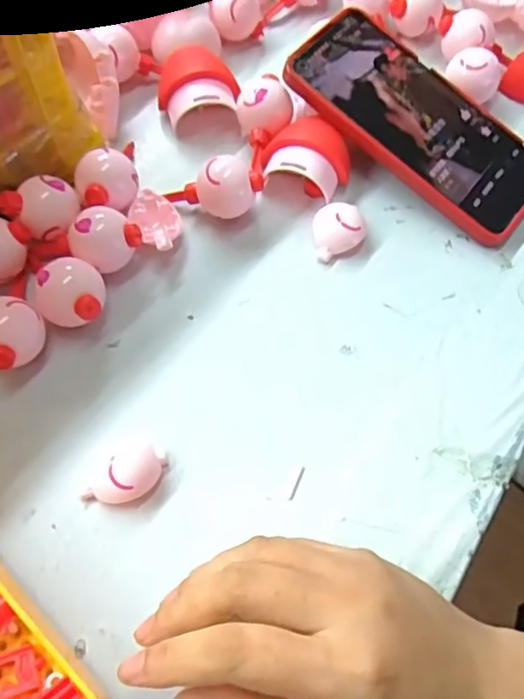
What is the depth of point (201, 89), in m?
0.373
